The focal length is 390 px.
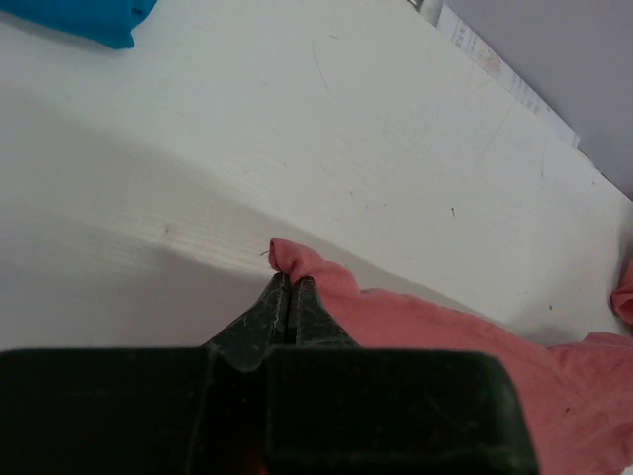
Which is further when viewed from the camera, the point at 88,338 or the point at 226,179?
the point at 226,179

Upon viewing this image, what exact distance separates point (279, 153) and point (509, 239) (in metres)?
0.292

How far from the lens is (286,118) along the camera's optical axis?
0.963 ft

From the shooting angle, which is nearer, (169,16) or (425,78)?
(169,16)

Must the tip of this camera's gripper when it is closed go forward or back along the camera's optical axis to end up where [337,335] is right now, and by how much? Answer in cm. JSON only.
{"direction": "back", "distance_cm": 6.2}

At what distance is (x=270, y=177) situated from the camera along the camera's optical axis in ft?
0.935

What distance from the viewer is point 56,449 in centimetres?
2.9

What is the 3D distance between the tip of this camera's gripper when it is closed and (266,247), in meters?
0.134

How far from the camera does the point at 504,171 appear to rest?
43.3 cm

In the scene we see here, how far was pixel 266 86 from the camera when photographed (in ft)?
0.939

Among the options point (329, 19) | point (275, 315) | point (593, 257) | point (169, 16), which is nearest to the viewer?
point (275, 315)

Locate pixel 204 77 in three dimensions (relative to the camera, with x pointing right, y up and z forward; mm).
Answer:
(-71, 111, 263)

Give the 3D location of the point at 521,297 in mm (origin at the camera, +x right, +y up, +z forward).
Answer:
(243, -64, 440)

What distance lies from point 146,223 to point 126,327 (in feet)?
0.210

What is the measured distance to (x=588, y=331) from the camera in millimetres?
516

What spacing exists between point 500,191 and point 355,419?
1.492 ft

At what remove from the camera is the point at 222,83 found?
269 millimetres

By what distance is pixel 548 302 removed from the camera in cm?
46.7

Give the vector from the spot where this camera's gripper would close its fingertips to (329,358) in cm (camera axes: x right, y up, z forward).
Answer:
(0.7, 0.7, -11.6)

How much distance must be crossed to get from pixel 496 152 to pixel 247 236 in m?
0.308

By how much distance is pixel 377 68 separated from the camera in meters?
0.343

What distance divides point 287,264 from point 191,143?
150 millimetres

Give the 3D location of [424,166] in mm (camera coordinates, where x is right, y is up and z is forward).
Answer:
(110, 71, 368)

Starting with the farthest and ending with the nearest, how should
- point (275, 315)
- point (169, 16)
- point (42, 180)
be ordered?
point (169, 16) > point (42, 180) > point (275, 315)

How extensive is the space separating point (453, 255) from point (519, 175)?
0.152 metres

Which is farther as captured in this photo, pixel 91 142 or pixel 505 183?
pixel 505 183

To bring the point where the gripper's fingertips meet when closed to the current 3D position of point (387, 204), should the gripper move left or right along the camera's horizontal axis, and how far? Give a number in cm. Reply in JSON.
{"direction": "right", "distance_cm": 7.4}
